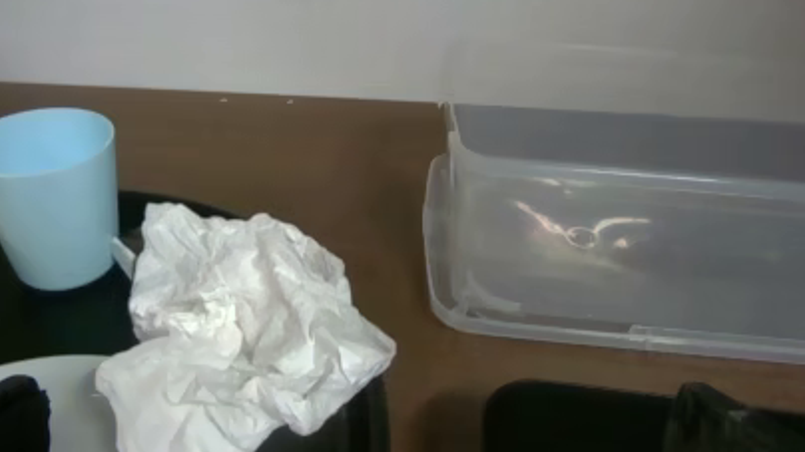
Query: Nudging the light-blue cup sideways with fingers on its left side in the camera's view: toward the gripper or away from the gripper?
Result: toward the gripper
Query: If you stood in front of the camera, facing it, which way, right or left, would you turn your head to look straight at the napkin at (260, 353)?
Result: right
